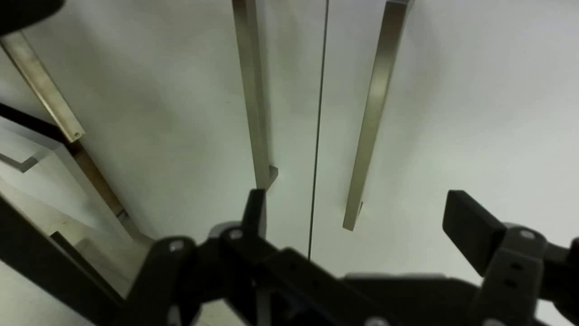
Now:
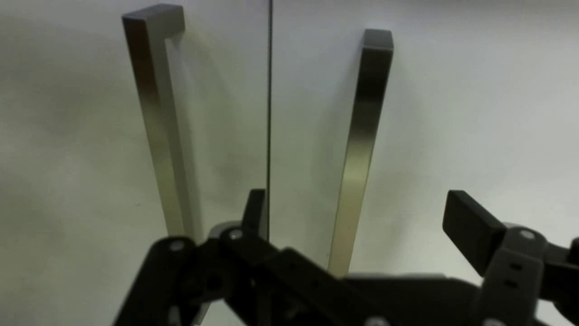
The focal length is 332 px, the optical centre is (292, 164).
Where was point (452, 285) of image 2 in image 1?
on the gripper
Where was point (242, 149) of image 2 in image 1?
[303, 66]
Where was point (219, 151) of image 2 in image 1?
[286, 65]
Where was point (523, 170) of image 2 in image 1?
[517, 101]
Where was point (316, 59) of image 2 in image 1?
out of view
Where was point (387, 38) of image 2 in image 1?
out of view
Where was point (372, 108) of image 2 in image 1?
[392, 43]
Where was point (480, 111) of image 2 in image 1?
[485, 50]
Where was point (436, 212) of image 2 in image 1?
[446, 129]
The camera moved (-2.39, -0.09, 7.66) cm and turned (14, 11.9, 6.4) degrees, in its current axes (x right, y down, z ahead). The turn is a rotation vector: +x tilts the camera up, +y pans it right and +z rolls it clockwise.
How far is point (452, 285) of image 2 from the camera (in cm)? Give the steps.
In image 1: it moves with the camera, so can't triangulate
Estimated depth ~ 9.3 cm
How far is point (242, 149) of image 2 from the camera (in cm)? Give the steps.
In image 1: (303, 66)
Lens distortion: small
With the camera's turn undone = (303, 66) rotated by (-14, -11.9, -6.4) degrees = (228, 152)
Parallax in x = 228 - 242 = -14 px
Pixels from centre = 228 - 292 = -64 px
Depth = (focal length * move right - pixels from centre * move ahead) / parallax = (332 * (-2.39) - (-64) * 7.66) / (-14) = (-793.48 - (-490.24)) / (-14) = -303.24 / (-14) = 21.7 cm
